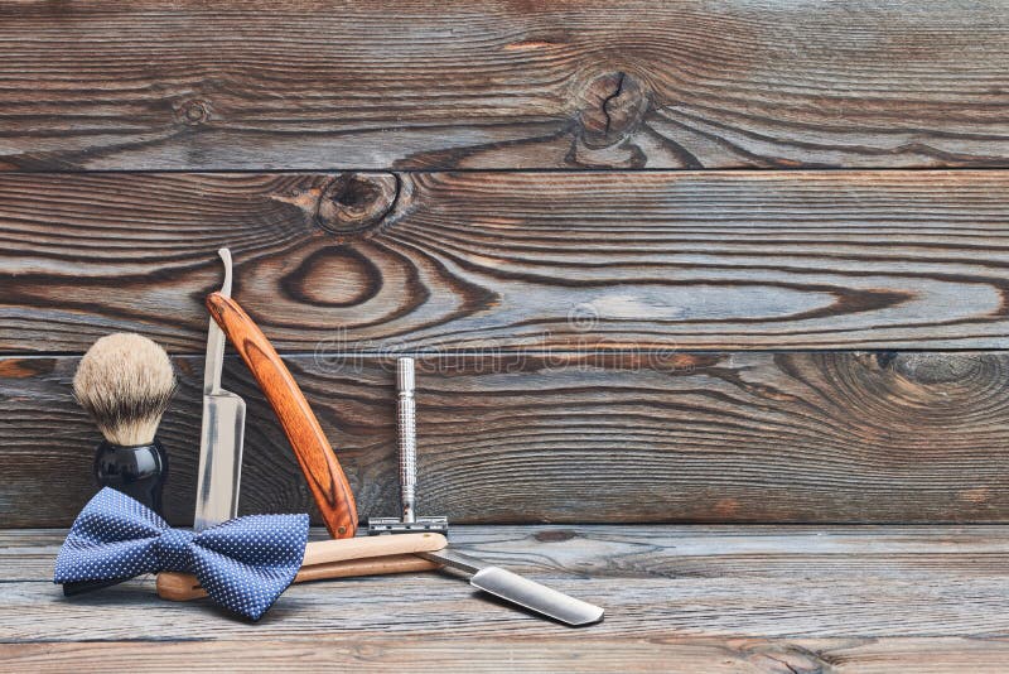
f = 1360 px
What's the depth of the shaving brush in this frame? about 699 millimeters
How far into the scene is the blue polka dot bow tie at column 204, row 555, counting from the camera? about 625 millimeters
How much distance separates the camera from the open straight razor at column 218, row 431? about 722 millimeters
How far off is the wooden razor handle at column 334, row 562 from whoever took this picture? about 674 millimeters
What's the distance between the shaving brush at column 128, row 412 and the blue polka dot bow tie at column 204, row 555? about 112 millimeters
